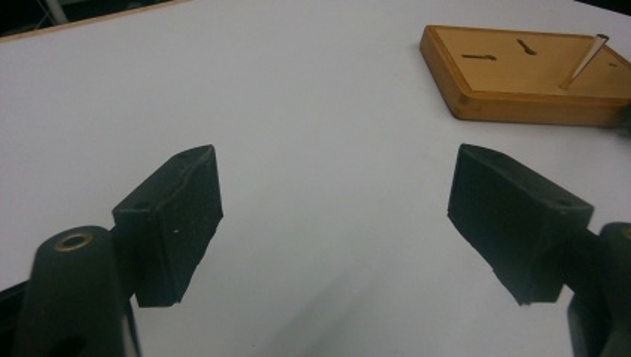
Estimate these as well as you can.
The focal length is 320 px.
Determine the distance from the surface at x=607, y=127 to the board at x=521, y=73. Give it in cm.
approx. 8.2 cm
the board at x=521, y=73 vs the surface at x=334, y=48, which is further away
the surface at x=334, y=48
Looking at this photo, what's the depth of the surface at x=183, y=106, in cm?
approx. 24.8 cm
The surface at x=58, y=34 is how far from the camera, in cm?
approx. 31.6 cm
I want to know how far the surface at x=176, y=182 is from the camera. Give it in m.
approx. 0.080 m
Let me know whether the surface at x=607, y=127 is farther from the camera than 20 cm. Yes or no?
yes
